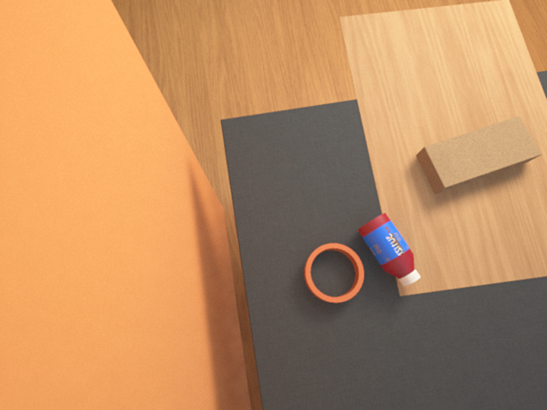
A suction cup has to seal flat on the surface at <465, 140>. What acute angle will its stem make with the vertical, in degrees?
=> 0
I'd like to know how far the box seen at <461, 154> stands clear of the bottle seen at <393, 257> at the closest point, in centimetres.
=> 10.5
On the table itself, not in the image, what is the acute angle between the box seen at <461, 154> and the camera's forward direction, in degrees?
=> 70
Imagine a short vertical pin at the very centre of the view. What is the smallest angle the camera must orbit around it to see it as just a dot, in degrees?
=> 15
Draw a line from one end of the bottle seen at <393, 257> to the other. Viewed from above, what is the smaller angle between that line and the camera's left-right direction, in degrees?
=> 60
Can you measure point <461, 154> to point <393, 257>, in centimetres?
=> 21.9
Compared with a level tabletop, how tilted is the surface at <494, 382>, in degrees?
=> 0
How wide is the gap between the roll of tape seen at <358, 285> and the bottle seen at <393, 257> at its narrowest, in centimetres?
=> 2.3
